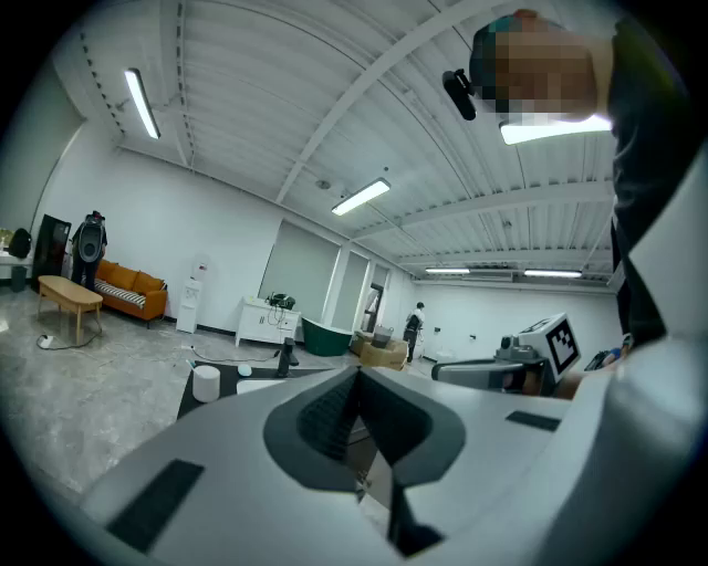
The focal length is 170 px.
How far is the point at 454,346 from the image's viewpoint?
418.9 centimetres

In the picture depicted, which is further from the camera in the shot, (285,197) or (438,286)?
(438,286)

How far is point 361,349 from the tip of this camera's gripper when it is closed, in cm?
383.8

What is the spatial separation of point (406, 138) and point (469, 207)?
3.965 ft

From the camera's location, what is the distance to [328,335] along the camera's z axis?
10.328 ft

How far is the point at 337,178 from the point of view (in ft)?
7.26

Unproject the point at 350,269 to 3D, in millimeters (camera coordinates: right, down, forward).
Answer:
(-100, -392, 4317)

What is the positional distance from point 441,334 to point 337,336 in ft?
10.79

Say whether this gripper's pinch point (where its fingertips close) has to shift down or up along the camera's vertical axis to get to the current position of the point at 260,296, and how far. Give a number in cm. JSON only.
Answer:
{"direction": "down", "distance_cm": 20.0}

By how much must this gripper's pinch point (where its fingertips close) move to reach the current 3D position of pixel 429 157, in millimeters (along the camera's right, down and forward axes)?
(821, -1444, 1359)

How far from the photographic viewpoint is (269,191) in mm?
2748

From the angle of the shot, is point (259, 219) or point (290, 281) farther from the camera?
point (290, 281)

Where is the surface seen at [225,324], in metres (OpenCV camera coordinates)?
(-2.371, 0.744, 2.575)

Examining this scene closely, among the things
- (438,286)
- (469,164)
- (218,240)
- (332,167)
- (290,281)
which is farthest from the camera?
(438,286)

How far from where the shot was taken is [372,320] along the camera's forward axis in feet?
16.69

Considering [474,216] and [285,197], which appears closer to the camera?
[474,216]

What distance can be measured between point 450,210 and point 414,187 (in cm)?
61.7

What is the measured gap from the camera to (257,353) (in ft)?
7.71

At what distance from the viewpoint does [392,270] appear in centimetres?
504.5

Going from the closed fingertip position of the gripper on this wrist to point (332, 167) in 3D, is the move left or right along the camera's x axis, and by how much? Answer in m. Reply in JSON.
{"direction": "left", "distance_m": 0.304}

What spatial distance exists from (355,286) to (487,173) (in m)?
3.68

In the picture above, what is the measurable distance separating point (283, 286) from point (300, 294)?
415 mm

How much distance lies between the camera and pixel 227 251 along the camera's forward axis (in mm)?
2561

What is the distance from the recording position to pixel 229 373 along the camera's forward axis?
545 mm

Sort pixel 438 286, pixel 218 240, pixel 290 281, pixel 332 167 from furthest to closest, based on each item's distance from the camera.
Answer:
pixel 438 286 > pixel 290 281 > pixel 218 240 > pixel 332 167

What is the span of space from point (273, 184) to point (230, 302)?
90.75 inches

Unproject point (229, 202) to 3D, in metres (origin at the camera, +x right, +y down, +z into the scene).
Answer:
(-2.308, -1.515, 2.484)
